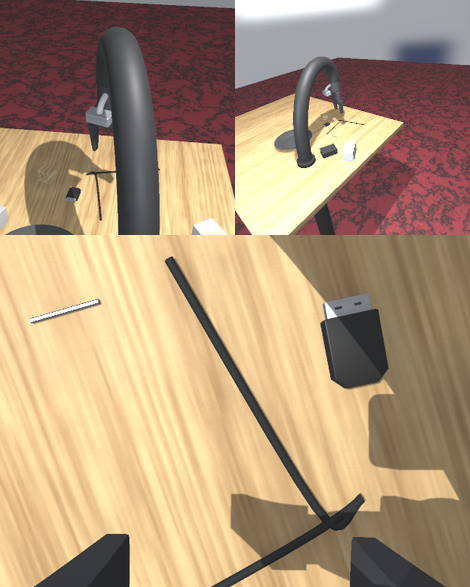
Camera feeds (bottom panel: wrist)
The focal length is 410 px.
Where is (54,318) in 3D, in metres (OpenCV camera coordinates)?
(-0.098, -0.050, 0.224)

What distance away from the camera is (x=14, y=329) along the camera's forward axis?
22.4cm

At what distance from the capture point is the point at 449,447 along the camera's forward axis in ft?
0.76

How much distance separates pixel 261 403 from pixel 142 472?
0.253 ft

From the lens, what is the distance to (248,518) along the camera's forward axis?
0.771 feet

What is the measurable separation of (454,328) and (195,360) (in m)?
0.14

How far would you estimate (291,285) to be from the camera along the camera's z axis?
0.22 metres

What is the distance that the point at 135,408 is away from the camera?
0.750ft

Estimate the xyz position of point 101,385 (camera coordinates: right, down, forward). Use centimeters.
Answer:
(-7.3, -1.4, 22.7)

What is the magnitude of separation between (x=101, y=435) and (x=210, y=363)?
0.07 metres

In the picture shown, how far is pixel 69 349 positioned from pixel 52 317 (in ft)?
0.06

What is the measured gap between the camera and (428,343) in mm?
227

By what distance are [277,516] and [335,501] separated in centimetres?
3.4

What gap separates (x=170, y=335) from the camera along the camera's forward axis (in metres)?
0.23

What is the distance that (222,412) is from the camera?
22.9 centimetres

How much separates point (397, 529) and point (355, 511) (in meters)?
0.03

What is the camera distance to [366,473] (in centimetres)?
23.4

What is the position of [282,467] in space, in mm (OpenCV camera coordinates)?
(26, 32, 233)
